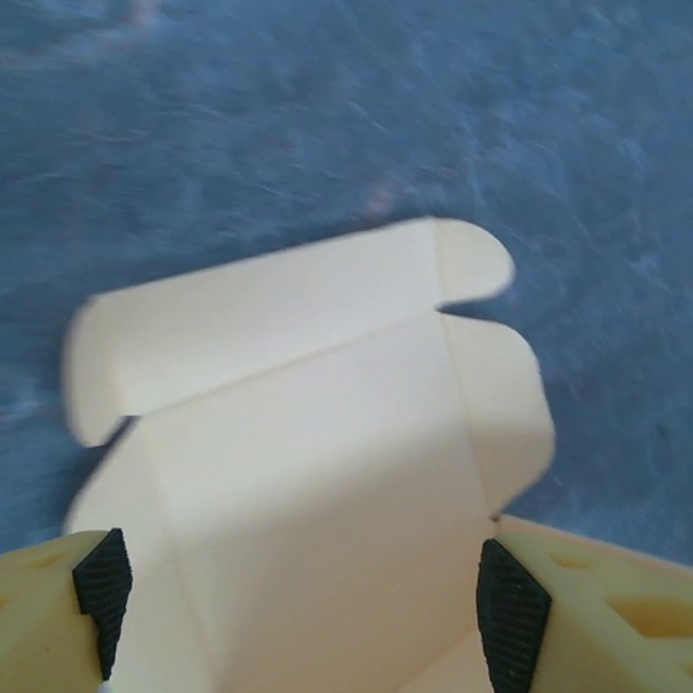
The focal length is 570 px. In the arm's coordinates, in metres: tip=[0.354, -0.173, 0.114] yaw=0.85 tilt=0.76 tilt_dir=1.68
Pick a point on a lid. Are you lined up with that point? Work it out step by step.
Lid: at (318, 475)
Where the gripper would land if it went straight down: (130, 481)
Offset right in the picture ~ 0.071 m
Offset up in the picture ~ -0.004 m
Picture right, in the arm's axes = (cos(yaw), sin(yaw)) = (cos(0.85), sin(0.85)) = (0.660, 0.751)
Picture up, in the arm's axes = (-sin(yaw), cos(yaw)) = (-0.751, 0.660)
Move = offset right * picture right + offset up * picture up = 0.071 * (0.660, 0.751) + (-0.004) * (-0.751, 0.660) = (0.050, 0.051) m
Target = tip + move = (0.354, -0.173) + (0.050, 0.051) = (0.404, -0.122) m
Length of the move = sqrt(0.050**2 + 0.051**2) = 0.071 m
Lined up (within 0.02 m)? 0.071 >= 0.02, so no
